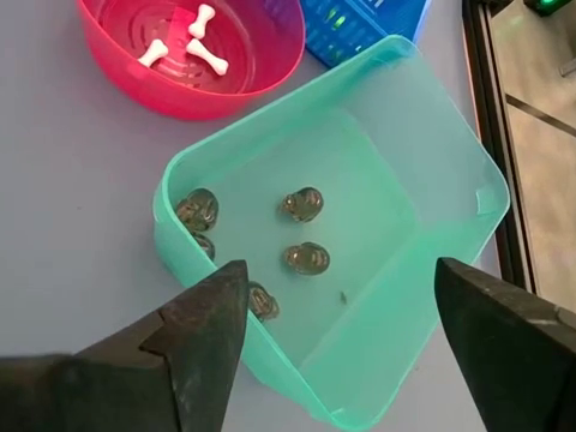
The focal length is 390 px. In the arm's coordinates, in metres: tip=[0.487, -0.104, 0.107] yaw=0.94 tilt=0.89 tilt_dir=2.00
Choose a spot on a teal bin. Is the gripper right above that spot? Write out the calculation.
Teal bin: pixel (337, 240)
Spot straight below the gripper: (215, 320)
Gap right in the image ≈ 0.075 m
Gap up in the image ≈ 0.053 m
Image right, in the arm's axes = (cos(yaw), sin(yaw)) = (cos(0.94), sin(0.94)) = (0.590, 0.808)
Image up, in the arm's axes = (-sin(yaw), cos(yaw)) = (-0.808, 0.590)
Move = gap right × image right + gap up × image up = 0.075 × (0.590, 0.808) + 0.053 × (-0.808, 0.590) = (0.001, 0.092) m
Target = tip + move = (0.487, -0.104) + (0.001, 0.092) = (0.488, -0.012) m
Length of the move = √(0.001² + 0.092²) = 0.092 m
Lined up (within 0.02 m)? 0.092 ≥ 0.02, so no
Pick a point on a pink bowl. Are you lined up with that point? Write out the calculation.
Pink bowl: pixel (165, 94)
Spot straight below the gripper: (215, 320)
Gap right in the image ≈ -0.045 m
Gap up in the image ≈ 0.097 m
Image right, in the arm's axes = (cos(yaw), sin(yaw)) = (cos(0.94), sin(0.94)) = (0.590, 0.808)
Image up, in the arm's axes = (-sin(yaw), cos(yaw)) = (-0.808, 0.590)
Move = gap right × image right + gap up × image up = -0.045 × (0.590, 0.808) + 0.097 × (-0.808, 0.590) = (-0.105, 0.021) m
Target = tip + move = (0.487, -0.104) + (-0.105, 0.021) = (0.382, -0.083) m
Length of the move = √((-0.105)² + 0.021²) = 0.107 m
Lined up (within 0.02 m)? 0.107 ≥ 0.02, so no
